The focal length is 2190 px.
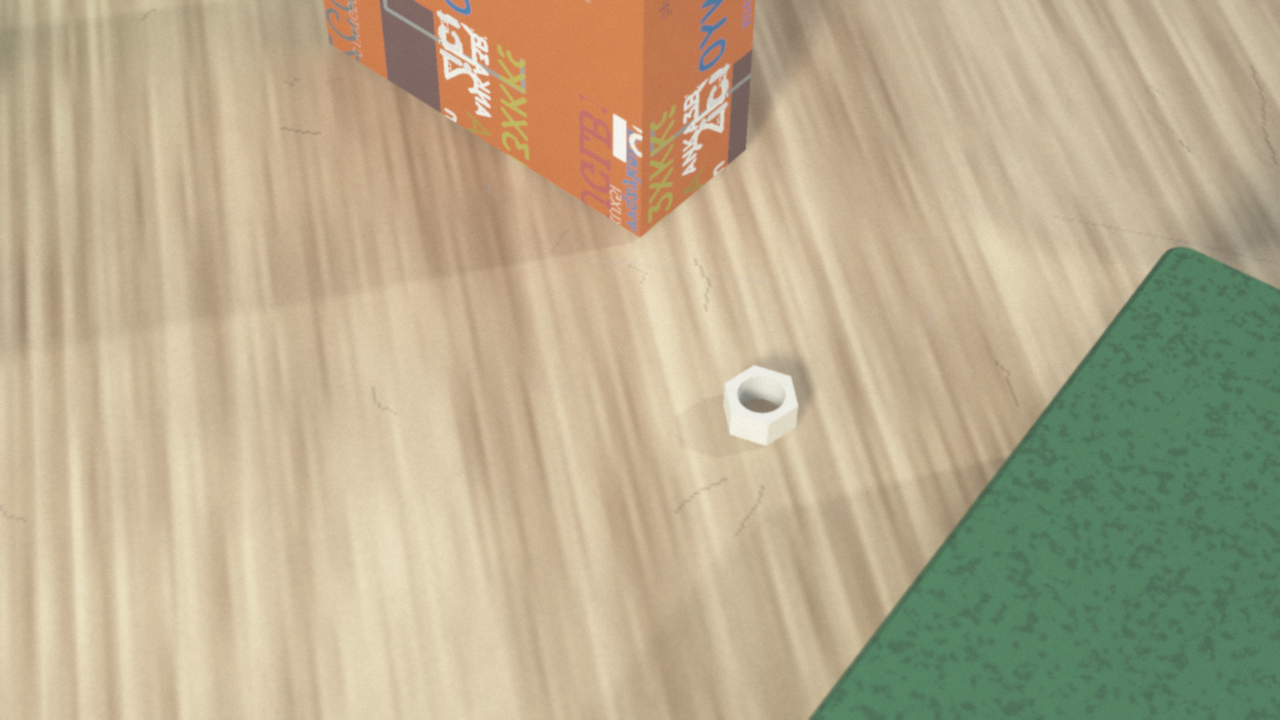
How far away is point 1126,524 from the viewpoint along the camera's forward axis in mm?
255

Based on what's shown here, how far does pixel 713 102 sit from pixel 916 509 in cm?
7.2

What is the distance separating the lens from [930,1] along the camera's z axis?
14.82 inches

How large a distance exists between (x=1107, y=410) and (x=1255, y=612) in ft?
0.105

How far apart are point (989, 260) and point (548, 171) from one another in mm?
70

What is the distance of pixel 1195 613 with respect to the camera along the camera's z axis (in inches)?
9.74

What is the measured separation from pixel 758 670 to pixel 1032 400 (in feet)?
0.205

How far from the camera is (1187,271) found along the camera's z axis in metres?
0.282

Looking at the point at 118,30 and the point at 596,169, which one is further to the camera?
the point at 118,30

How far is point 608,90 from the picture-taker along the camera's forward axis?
32.0cm

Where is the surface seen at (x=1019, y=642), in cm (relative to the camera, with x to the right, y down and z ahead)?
(4.2, 3.2, 24.4)

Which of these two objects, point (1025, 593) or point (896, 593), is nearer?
point (1025, 593)

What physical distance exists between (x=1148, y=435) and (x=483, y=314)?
0.107 meters

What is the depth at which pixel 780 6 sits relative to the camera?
1.231 feet

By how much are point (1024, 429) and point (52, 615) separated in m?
0.138

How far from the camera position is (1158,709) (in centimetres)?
23.9

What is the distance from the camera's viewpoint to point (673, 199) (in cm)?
34.0

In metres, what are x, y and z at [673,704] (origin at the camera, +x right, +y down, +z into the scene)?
(0.004, 0.045, 0.284)

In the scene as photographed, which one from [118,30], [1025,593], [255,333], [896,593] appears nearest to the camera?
[1025,593]

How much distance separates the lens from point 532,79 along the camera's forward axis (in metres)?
0.332

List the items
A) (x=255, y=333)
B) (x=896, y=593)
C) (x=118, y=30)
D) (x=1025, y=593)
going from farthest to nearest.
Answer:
(x=118, y=30) → (x=255, y=333) → (x=896, y=593) → (x=1025, y=593)

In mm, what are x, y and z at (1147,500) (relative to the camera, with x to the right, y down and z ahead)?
(60, 17, 258)

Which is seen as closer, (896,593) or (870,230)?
(896,593)
